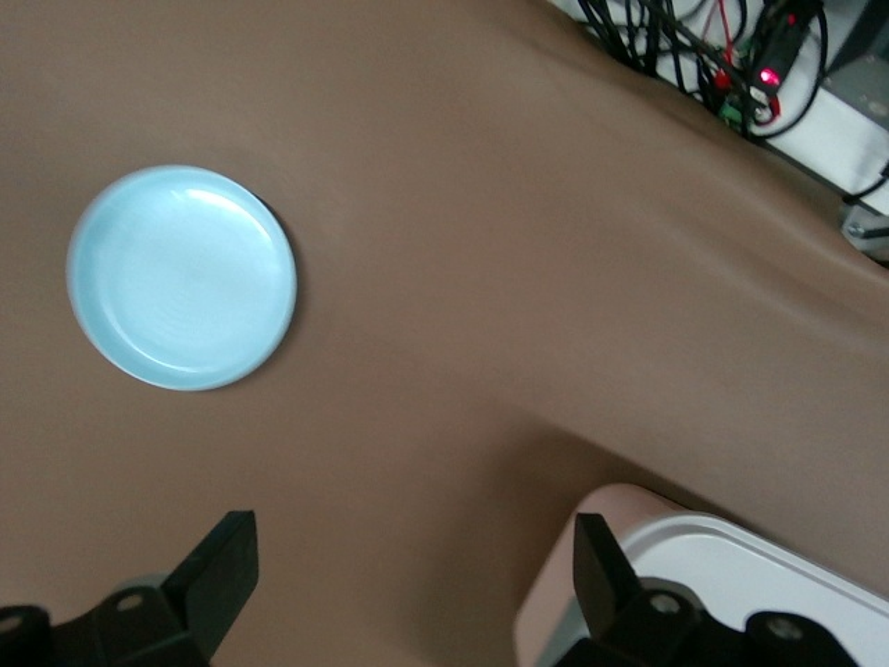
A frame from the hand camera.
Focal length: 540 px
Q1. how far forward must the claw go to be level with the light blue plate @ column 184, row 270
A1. 30.7 centimeters.

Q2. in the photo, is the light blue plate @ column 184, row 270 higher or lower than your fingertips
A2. Higher.

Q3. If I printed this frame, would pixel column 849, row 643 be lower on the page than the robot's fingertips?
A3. Yes.

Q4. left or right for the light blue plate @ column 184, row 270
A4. Left.

